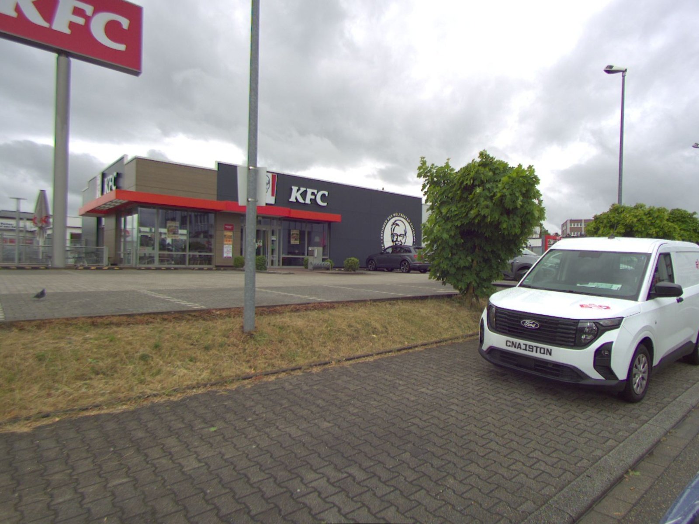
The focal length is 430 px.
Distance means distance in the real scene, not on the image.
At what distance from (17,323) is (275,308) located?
307 centimetres

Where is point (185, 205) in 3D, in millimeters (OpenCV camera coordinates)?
(-8506, -2809, 22897)

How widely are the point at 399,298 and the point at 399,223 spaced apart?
25080mm

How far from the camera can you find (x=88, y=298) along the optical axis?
25.6 feet

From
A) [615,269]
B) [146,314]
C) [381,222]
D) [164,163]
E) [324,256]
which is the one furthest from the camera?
[381,222]

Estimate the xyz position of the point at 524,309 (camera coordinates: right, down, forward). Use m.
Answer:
(1.97, 0.51, 4.79)

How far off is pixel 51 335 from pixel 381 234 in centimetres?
2783

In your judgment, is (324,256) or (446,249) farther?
(324,256)

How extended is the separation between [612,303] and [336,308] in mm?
4135

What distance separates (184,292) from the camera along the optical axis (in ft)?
30.0

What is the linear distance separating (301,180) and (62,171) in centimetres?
1269

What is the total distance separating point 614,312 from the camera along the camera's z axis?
14.2 ft

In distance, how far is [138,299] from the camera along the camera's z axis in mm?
7699

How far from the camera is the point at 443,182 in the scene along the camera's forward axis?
9.02m

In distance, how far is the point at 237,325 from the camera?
19.4 feet

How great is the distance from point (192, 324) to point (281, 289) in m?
4.92

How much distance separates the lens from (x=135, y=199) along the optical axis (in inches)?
803

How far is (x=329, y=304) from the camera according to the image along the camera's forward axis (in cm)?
731

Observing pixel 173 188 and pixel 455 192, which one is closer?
pixel 455 192

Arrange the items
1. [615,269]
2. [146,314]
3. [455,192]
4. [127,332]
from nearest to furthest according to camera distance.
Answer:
[127,332] → [146,314] → [615,269] → [455,192]

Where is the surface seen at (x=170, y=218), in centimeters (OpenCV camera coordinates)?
(-919, -214, 2258)

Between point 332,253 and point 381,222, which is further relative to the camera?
point 381,222

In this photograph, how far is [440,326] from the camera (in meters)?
7.73
